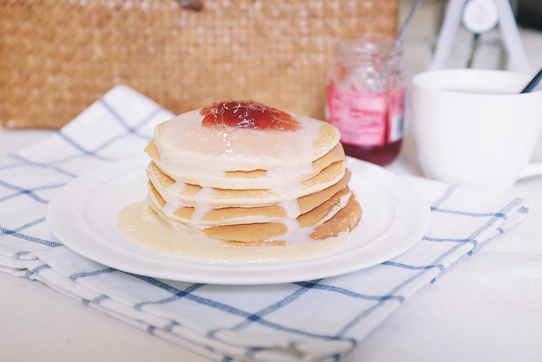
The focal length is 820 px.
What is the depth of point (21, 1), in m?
0.739
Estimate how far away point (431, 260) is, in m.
0.508
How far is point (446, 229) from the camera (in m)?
0.554
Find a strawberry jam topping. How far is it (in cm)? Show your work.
Pixel: (248, 116)
Endpoints: (201, 111), (296, 121)
Size in pixels = √((296 - 201)² + (121 - 111)²) = 96 px
True size ≈ 6.2 cm
Depth = focal length × true size / size in pixels = 820 × 6.2 / 96 = 53.0 cm
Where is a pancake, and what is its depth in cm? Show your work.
Pixel: (250, 177)
Endpoints: (149, 164), (349, 189)
Size in pixels = √((349 - 149)² + (189 - 164)²) = 202 px
True size ≈ 12.6 cm
Depth = focal length × true size / size in pixels = 820 × 12.6 / 202 = 51.1 cm
